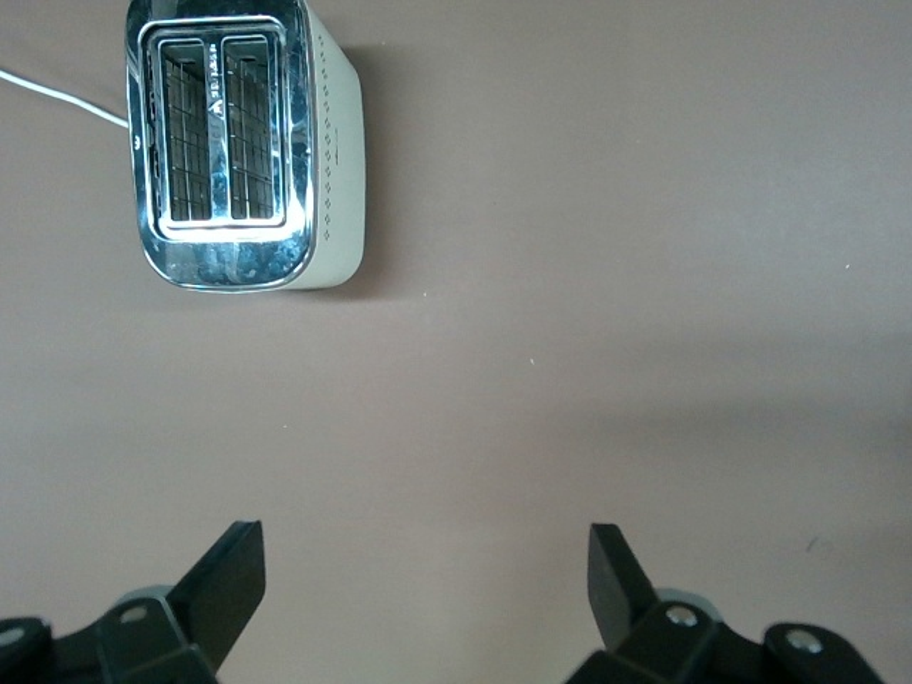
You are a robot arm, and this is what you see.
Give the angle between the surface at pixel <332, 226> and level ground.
88 degrees
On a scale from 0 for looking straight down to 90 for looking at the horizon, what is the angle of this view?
8 degrees
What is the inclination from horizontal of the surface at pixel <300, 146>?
4 degrees
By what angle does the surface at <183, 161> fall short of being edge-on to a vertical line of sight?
22 degrees
